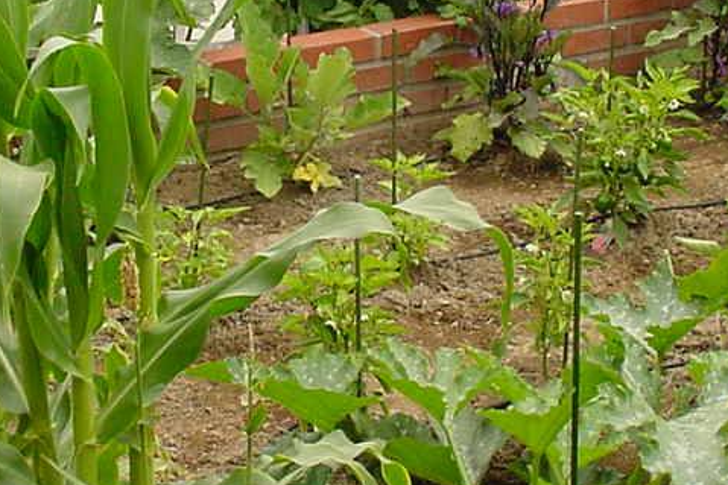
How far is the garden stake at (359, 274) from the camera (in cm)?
220.7
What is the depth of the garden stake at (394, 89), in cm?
318.7
